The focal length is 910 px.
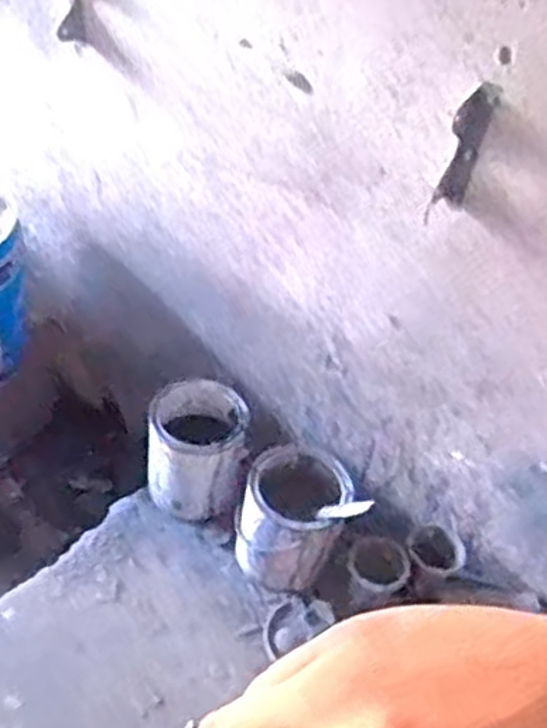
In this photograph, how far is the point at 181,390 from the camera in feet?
5.448

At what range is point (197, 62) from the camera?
138.6cm

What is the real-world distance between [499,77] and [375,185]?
0.809 feet

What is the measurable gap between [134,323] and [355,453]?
20.77 inches

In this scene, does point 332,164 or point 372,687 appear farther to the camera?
point 332,164

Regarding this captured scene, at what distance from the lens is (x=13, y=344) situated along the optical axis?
1807 millimetres

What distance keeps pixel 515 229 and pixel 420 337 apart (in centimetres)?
26.6

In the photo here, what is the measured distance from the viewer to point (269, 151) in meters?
1.402

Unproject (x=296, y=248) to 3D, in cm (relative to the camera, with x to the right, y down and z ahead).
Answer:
(3.4, -18.3, 148.5)

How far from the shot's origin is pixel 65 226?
1828 millimetres

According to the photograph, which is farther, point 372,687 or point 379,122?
point 379,122

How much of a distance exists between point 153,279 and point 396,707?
5.270ft

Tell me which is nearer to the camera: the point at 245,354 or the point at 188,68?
the point at 188,68

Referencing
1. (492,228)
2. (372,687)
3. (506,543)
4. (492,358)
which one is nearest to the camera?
(372,687)

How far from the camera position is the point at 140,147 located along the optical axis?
1574mm

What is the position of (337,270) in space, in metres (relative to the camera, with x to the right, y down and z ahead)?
(0.098, -0.144, 1.453)

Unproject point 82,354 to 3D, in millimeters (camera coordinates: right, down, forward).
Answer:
(-417, -22, 1972)

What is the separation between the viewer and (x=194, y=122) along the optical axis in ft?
4.804

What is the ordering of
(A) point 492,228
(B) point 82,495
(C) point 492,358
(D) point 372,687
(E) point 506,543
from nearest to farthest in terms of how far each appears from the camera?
(D) point 372,687, (A) point 492,228, (C) point 492,358, (E) point 506,543, (B) point 82,495

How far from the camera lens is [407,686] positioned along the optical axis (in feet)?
0.618

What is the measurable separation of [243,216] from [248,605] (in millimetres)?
663

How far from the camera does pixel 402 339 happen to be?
4.785 feet

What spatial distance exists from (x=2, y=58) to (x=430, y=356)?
94.0cm
